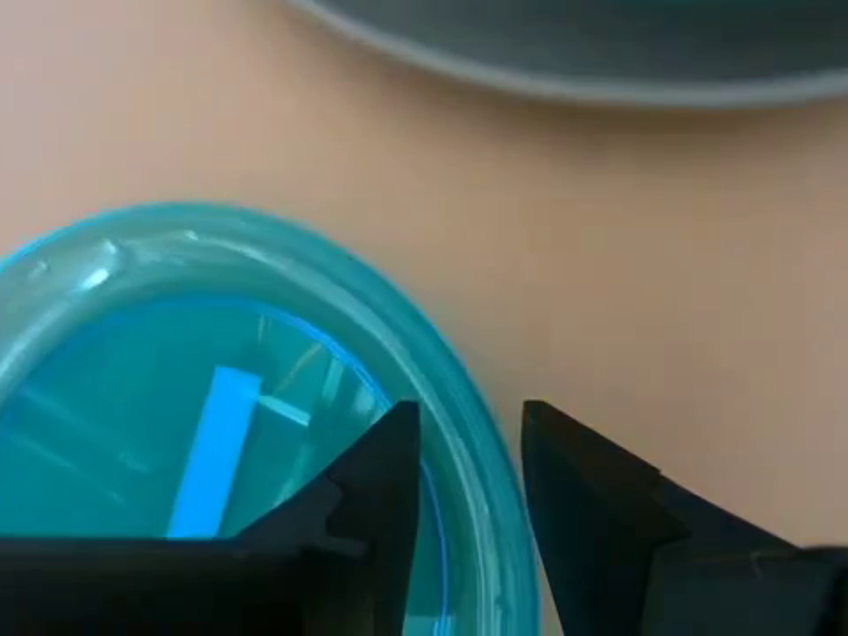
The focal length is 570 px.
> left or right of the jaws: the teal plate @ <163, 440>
left
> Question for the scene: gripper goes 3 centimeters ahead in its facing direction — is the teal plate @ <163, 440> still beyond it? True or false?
False
